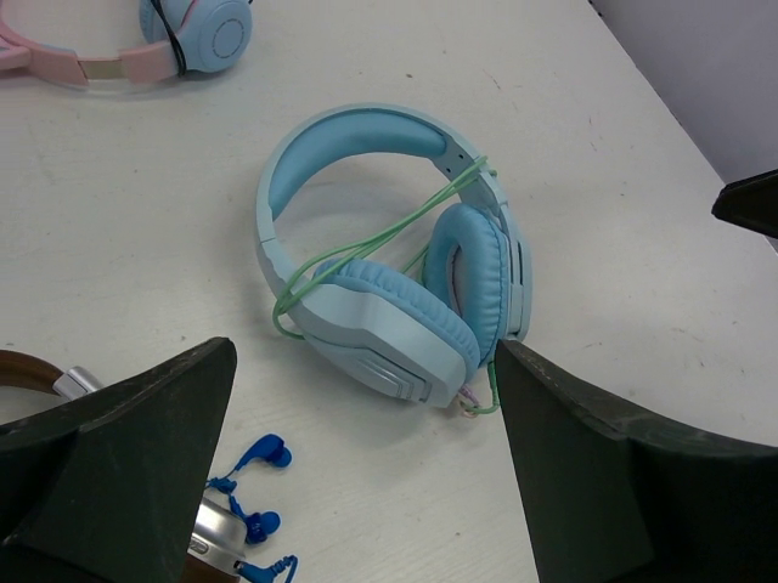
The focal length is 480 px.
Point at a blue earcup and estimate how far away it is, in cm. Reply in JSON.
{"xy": [366, 276], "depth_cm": 26.8}
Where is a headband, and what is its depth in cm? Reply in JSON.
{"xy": [353, 130], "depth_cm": 32.7}
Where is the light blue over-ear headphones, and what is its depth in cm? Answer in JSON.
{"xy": [212, 29], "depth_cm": 36.5}
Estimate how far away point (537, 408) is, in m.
0.11
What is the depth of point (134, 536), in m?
0.09
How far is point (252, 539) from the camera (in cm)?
26.5
